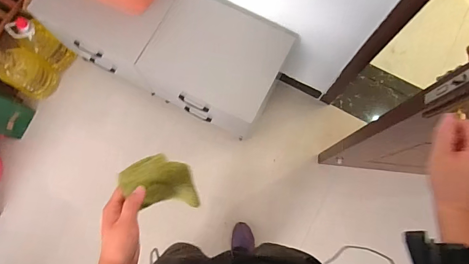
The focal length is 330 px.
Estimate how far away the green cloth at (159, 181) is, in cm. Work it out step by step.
Opposite edges: (117, 180), (193, 181)
Physical size ≈ 12.9 cm
Size in pixels = √((193 − 117)² + (181 − 180)²) = 76 px
Depth = focal length × physical size ÷ size in pixels = 330 × 12.9 ÷ 76 = 56.0 cm
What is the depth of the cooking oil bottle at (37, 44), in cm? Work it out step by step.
Opposite edges: (13, 20), (68, 67)
Physical size ≈ 33.0 cm
Size in pixels = √((68 − 13)² + (67 − 20)²) = 72 px
Depth = focal length × physical size ÷ size in pixels = 330 × 33.0 ÷ 72 = 151.2 cm
